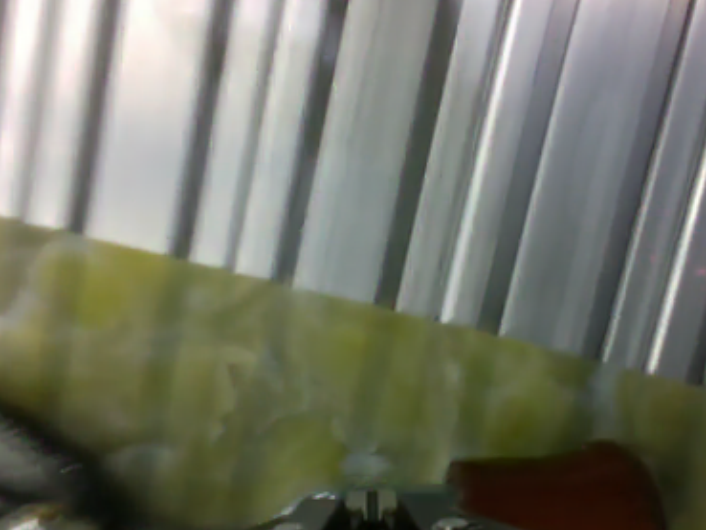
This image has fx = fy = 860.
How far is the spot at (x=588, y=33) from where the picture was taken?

300 millimeters

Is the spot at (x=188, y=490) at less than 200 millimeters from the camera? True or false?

false

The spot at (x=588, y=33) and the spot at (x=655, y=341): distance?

113 millimeters

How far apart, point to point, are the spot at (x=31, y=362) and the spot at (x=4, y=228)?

51 millimeters

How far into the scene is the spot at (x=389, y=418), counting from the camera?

323 millimeters

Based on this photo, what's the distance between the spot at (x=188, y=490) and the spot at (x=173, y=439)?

21 millimeters

